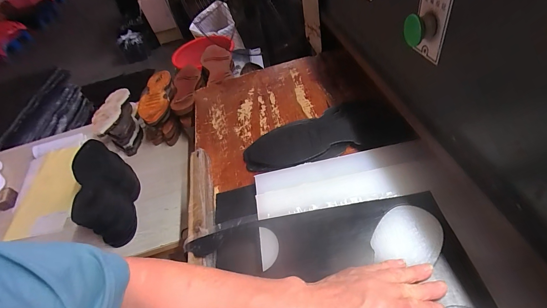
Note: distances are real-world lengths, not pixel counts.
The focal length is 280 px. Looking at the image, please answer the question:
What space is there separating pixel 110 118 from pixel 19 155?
49.2 centimetres

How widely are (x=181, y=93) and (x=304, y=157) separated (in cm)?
63.7

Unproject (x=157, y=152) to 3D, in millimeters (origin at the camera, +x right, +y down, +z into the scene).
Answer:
(-411, -7, 991)

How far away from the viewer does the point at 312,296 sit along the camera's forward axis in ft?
1.000

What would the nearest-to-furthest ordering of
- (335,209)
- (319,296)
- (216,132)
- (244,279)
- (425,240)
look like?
(319,296)
(244,279)
(425,240)
(335,209)
(216,132)

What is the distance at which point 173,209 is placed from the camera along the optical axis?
0.792 metres

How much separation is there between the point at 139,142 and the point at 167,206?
0.348m

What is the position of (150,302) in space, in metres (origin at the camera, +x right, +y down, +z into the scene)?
(-0.137, 0.166, 0.311)

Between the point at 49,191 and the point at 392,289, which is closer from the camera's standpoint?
the point at 392,289

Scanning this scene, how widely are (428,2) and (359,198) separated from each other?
0.280 meters

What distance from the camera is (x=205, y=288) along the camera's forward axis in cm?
31.8

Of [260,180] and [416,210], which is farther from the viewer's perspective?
[260,180]

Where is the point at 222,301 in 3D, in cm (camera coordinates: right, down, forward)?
(-5.6, 16.3, 30.9)

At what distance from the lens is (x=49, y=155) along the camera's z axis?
1.090m

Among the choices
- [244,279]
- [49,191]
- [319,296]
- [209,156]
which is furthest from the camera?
[49,191]

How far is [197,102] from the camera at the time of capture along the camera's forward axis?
78.9 cm

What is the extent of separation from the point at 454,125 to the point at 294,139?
0.888 ft

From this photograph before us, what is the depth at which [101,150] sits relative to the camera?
0.802 meters

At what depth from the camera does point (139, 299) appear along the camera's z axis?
1.025 ft

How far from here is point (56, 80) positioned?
184.4cm

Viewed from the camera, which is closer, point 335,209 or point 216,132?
point 335,209

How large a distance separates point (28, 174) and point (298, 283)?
1.232 metres

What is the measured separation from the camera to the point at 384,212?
409mm
